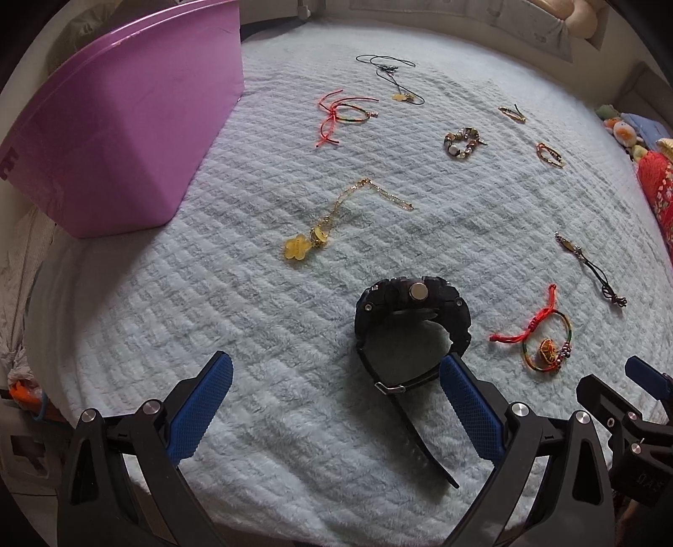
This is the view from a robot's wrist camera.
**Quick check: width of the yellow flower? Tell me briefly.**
Roughly 20 mm.

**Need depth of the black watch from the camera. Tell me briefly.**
Looks like 131 mm.

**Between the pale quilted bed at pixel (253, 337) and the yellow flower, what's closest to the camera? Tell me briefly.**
Going with the pale quilted bed.

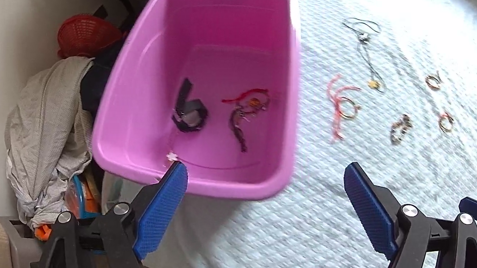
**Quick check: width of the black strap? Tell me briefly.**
Roughly 59 mm.

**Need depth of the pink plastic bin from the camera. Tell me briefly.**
Looks like 309 mm.

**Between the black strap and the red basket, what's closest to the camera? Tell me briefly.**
Going with the black strap.

